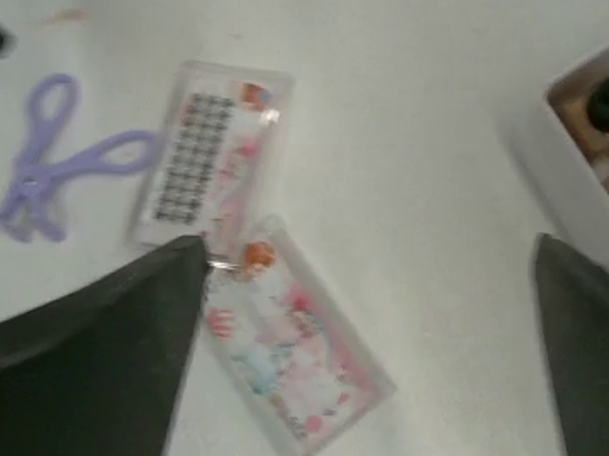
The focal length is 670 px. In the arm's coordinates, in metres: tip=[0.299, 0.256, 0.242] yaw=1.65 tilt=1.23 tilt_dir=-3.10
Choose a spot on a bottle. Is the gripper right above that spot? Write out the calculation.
Bottle: pixel (597, 119)
Where the gripper would land: (347, 348)
Offset right in the image ≈ 0.115 m
Offset up in the image ≈ 0.102 m
Image right, in the arm's axes = (cos(yaw), sin(yaw)) = (cos(1.65), sin(1.65)) = (-0.079, 0.997)
Image up, in the arm's axes = (-sin(yaw), cos(yaw)) = (-0.997, -0.079)
Move = offset right × image right + offset up × image up = 0.115 × (-0.079, 0.997) + 0.102 × (-0.997, -0.079) = (-0.111, 0.107) m
New position = tip + move = (0.299, 0.256) + (-0.111, 0.107) = (0.188, 0.363) m
Length of the move = √((-0.111)² + 0.107²) = 0.154 m
Lined up (within 0.02 m)? 0.154 ≥ 0.02, so no
